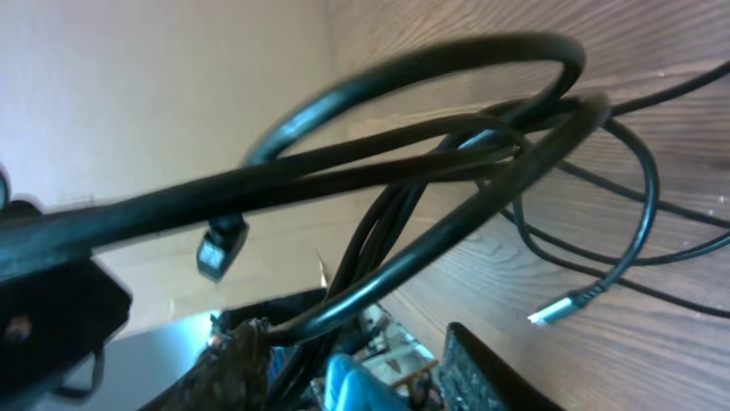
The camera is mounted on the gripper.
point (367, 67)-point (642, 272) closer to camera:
Point (642, 272)
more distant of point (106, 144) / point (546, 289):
Point (106, 144)
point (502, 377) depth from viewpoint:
6.5 centimeters
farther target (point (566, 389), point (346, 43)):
Point (346, 43)
